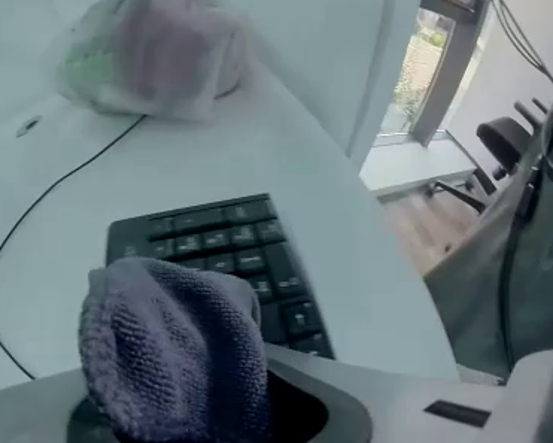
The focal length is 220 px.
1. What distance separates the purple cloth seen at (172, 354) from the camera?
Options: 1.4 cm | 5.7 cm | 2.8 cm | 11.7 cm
5.7 cm
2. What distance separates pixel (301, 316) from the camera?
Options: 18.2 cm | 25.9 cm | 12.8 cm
12.8 cm
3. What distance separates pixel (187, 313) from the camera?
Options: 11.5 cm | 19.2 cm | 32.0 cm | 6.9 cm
6.9 cm
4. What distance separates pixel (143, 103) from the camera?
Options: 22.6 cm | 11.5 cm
22.6 cm
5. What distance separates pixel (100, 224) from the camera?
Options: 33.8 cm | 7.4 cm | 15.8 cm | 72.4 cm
15.8 cm
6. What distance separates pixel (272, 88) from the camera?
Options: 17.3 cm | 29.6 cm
29.6 cm
